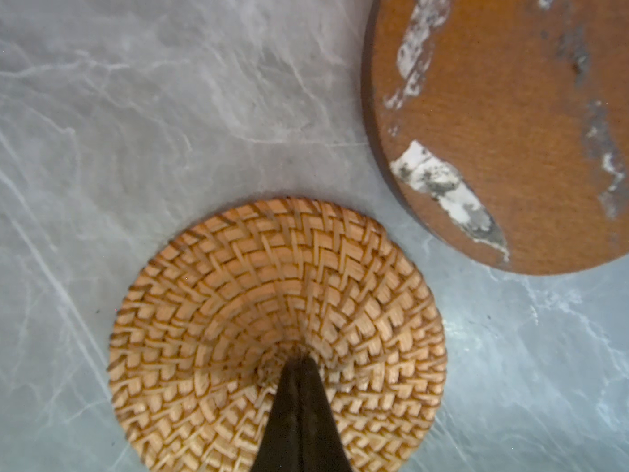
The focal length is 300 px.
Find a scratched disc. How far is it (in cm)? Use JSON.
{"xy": [551, 77], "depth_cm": 7.9}
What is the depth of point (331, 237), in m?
0.090
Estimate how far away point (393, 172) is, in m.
0.081
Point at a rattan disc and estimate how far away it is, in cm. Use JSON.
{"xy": [285, 279], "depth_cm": 9.1}
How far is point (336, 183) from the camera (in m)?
0.092
